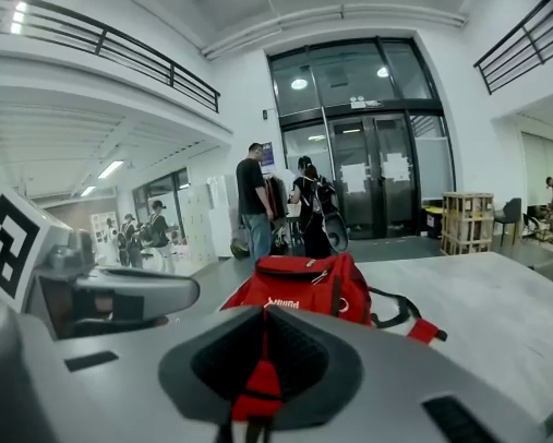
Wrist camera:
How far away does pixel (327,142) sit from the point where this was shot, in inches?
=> 122
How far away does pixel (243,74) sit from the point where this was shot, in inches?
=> 115
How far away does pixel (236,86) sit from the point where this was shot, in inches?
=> 119
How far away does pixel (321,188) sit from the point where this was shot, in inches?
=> 70
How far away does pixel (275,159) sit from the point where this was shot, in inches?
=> 122
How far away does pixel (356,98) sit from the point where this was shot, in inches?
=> 109
